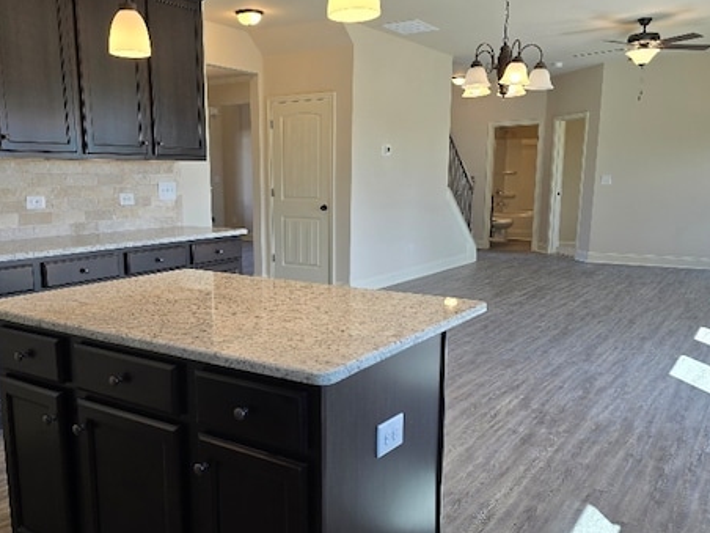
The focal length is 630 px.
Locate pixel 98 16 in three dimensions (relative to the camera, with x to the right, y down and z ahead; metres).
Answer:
(-1.53, -1.49, 3.74)

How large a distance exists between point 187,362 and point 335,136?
5579 mm

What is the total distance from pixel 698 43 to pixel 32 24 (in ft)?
24.6

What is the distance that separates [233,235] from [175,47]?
1.31 meters

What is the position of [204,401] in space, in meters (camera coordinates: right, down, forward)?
(-0.36, 0.32, 1.48)

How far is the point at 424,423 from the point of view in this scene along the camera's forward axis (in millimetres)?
1758

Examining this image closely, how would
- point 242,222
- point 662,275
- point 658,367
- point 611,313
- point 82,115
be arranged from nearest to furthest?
1. point 82,115
2. point 658,367
3. point 611,313
4. point 662,275
5. point 242,222

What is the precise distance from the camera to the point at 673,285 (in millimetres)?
7805

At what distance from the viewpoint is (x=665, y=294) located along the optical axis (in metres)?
7.21

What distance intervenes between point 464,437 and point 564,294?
4.32m

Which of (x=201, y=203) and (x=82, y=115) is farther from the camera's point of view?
(x=201, y=203)

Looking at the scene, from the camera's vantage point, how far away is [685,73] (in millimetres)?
8853

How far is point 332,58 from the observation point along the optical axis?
6771 millimetres

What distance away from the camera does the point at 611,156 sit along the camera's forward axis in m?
9.39

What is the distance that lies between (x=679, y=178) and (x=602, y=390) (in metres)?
6.06

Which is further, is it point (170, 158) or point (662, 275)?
point (662, 275)

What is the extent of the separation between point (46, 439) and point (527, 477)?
6.60 feet

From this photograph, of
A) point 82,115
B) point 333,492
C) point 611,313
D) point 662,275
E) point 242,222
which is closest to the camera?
point 333,492

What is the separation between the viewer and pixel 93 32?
146 inches

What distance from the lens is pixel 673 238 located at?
9.19m

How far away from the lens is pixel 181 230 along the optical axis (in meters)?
4.33

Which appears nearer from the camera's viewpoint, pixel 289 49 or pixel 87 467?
pixel 87 467

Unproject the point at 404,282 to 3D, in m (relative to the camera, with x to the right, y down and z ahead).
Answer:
(0.59, 0.20, 7.81)
